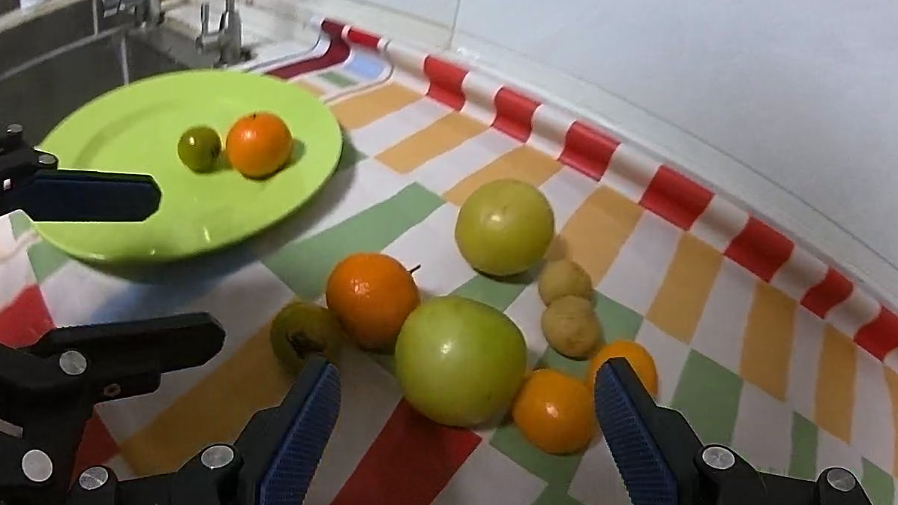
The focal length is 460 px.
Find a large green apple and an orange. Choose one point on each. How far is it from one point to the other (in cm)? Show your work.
Large green apple: at (458, 353), depth ≈ 15.4 cm
Orange: at (370, 290), depth ≈ 17.6 cm
Difference in the image plane ≈ 3.9 cm
Depth difference = 17.6 - 15.4 = 2.2 cm
Total distance = sqrt(difference in the image plane^2 + depth difference^2) = sqrt(3.9^2 + 2.2^2) = 4.5 cm
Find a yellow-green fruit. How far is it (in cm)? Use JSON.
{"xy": [304, 330], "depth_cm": 16.6}
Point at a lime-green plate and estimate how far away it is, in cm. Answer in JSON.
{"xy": [129, 130], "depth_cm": 26.5}
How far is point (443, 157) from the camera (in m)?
0.322
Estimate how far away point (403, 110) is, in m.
0.368
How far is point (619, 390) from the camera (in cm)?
9.8
